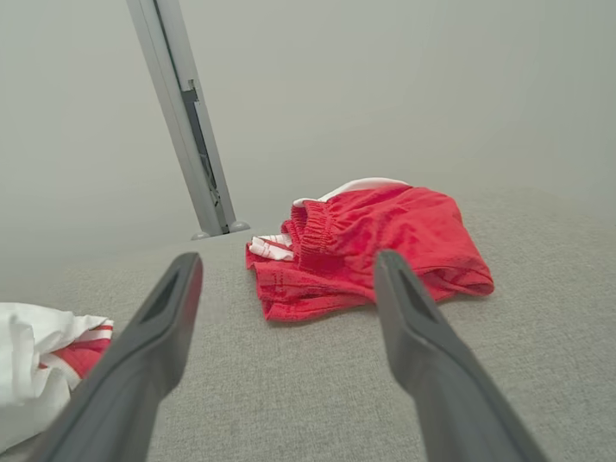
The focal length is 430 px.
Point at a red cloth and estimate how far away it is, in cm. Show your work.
Location: (395, 217)
Endpoints: (247, 266), (469, 235)
Size in the image = √((469 − 247)² + (266 − 235)²) = 224 px
Physical size ≈ 15.8 cm
Distance from the camera = focal length × physical size ÷ size in the image = 430 × 15.8 ÷ 224 = 30.3 cm
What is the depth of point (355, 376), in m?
0.251
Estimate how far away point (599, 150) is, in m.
0.782
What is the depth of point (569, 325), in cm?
25.7
